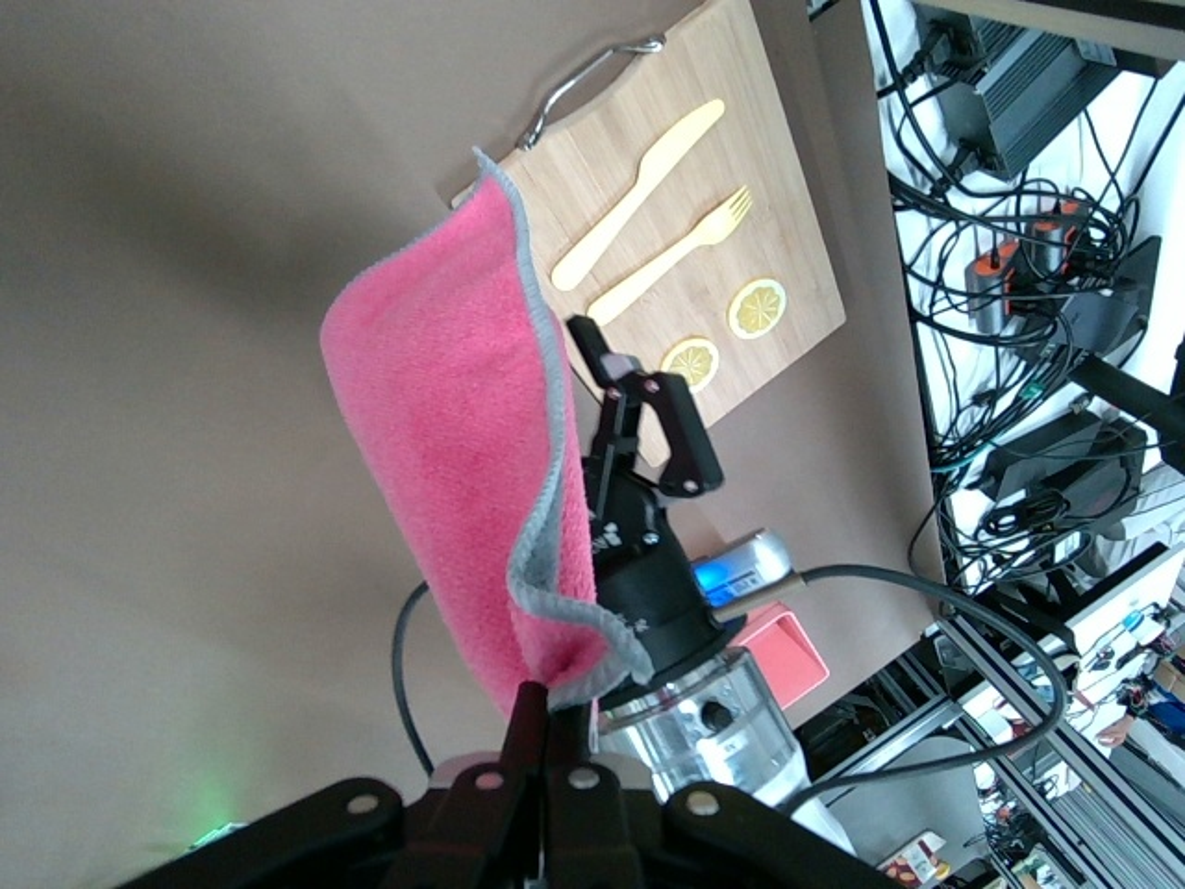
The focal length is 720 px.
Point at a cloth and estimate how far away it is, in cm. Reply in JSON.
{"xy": [450, 378], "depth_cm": 17.6}
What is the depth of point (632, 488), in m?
0.334
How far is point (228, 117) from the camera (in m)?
0.407
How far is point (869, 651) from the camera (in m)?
1.330
